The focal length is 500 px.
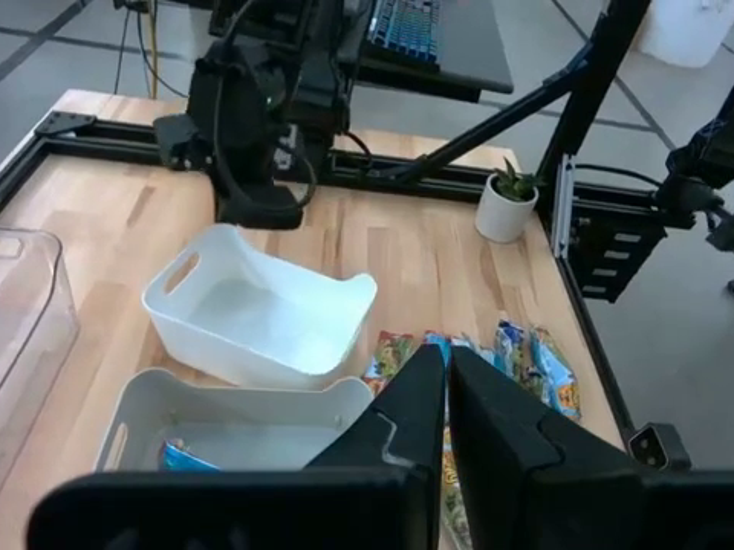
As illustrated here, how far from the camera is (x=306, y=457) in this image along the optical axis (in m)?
0.443

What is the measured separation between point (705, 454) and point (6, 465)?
1734mm

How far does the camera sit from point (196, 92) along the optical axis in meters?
0.386

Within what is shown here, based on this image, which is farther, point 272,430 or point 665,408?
point 665,408

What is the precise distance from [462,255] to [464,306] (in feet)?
0.308

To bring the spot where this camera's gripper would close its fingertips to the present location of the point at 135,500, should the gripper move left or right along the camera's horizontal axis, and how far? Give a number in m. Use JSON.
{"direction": "left", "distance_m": 0.034}

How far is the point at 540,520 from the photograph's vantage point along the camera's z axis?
0.053 metres

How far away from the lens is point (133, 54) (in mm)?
2717

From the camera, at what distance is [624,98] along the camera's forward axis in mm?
3134

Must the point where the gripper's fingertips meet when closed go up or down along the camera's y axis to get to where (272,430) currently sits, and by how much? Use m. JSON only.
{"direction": "down", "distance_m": 0.120}

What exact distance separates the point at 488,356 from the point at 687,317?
1739 millimetres

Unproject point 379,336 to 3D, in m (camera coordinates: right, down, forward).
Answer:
(0.016, 0.070, 0.558)

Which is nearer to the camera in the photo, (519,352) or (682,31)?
(519,352)

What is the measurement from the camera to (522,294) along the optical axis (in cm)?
63.8

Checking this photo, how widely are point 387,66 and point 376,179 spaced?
1.021 feet

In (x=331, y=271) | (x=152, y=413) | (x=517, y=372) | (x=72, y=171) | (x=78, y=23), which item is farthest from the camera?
(x=78, y=23)

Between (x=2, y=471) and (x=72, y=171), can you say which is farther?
(x=72, y=171)

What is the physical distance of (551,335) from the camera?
595 mm

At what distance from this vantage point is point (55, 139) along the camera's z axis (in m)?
0.707

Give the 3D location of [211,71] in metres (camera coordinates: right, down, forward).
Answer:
(-0.114, -0.151, 0.373)

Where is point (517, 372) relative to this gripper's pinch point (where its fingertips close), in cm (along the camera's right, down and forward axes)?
(14.4, 8.4, 41.1)

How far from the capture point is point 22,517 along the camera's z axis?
1.301ft

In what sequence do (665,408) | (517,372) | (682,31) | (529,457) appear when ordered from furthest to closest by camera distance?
(682,31)
(665,408)
(517,372)
(529,457)

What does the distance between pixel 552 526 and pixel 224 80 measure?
38.9cm

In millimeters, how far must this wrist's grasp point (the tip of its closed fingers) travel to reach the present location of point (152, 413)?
372

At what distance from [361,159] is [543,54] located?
2917 millimetres

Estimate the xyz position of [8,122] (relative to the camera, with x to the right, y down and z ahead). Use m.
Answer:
(-1.493, -0.635, 2.159)
